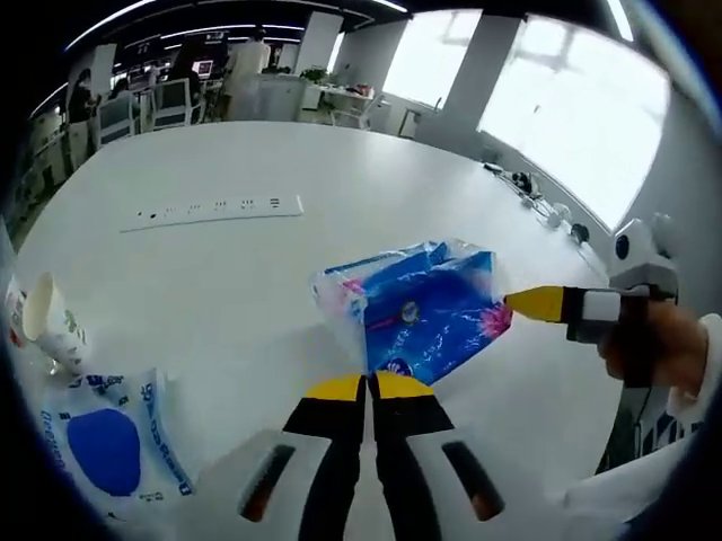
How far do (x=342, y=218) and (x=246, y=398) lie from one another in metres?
0.27

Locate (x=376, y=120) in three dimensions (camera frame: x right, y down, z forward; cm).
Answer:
(10.1, -193.8, 269.1)

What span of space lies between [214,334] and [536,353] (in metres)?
0.39

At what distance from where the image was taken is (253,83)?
95.4 cm

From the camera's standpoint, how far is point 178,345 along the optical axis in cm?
15.0

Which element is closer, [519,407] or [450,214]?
[519,407]

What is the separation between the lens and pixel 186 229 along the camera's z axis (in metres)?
0.24

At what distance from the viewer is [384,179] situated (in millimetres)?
501

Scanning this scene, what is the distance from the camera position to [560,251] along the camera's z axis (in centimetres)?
60.4

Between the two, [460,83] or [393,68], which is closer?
[460,83]

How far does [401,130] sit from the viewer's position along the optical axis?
104.84 inches

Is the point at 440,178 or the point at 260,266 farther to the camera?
the point at 440,178

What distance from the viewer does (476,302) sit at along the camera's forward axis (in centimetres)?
15.7

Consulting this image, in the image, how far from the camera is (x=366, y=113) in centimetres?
219.2

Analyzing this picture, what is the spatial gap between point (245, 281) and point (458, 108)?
295.8cm

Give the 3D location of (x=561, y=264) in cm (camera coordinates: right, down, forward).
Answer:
(56.5, -1.1, 53.0)

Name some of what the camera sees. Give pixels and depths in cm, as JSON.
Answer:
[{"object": "white tabletop", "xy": [282, 271], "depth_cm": 24.6}, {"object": "blue tissue pack", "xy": [417, 310], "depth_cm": 13.8}]

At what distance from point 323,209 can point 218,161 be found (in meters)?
0.27
